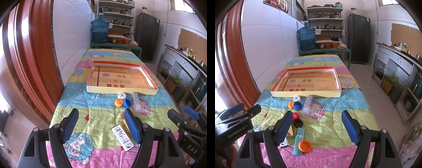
<question>Please report the distance between the lens and the white printed box at (123, 137). Use centimetres.</question>
<answer>17.1 cm</answer>
<question>How much distance separates the camera from point (57, 68) in centimetres?</question>
<answer>24.2 cm</answer>
<question>Using depth, how far is point (161, 94) from point (35, 108) in centimetres?</question>
<answer>64.8 cm</answer>
<question>Which one is more distant from the lens: point (117, 32) or point (88, 38)?</question>
<answer>point (117, 32)</answer>
<question>Is it point (135, 52) or point (161, 94) that's closer to the camera?</question>
<answer>point (161, 94)</answer>
<question>How far is it from the white printed box at (123, 137) over to point (135, 52) in centimetres?</question>
<answer>251.1 cm</answer>
<question>If you stretched a string from point (117, 32) straight to point (104, 71), how long would it be in centimetres?</question>
<answer>105.1 cm</answer>
